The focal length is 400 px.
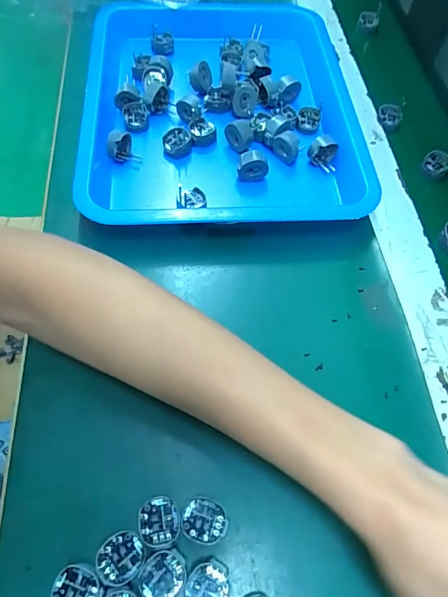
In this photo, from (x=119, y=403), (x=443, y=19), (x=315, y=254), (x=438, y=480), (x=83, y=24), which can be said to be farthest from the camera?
(x=443, y=19)

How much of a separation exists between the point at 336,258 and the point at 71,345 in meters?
0.230

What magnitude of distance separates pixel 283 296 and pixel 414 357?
10.9 cm

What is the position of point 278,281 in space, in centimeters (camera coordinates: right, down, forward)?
(4.6, -1.4, 34.0)

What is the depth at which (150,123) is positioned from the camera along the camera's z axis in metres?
0.418

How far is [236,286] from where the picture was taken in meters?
0.336

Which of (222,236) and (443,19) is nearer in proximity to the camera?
(222,236)

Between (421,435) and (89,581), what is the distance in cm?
23.3

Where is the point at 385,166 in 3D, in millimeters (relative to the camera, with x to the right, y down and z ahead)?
(164, -133, 422)

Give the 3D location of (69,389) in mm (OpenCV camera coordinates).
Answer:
(-109, 65, 278)

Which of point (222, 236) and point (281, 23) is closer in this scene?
point (222, 236)

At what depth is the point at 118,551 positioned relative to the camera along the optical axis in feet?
0.746

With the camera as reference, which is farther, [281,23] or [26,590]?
[281,23]

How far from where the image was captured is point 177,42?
508 mm

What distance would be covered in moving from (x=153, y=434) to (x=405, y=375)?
190 mm

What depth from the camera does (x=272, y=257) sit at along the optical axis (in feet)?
1.154

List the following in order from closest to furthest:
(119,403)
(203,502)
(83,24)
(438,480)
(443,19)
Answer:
(438,480), (203,502), (119,403), (83,24), (443,19)

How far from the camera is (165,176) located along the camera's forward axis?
401 millimetres

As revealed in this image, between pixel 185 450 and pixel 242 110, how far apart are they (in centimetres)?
34.7

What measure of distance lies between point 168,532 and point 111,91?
42.9 centimetres

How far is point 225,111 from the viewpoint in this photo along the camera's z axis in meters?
0.440

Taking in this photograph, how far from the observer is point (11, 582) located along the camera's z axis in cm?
22.3

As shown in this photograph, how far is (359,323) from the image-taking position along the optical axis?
1.049 feet
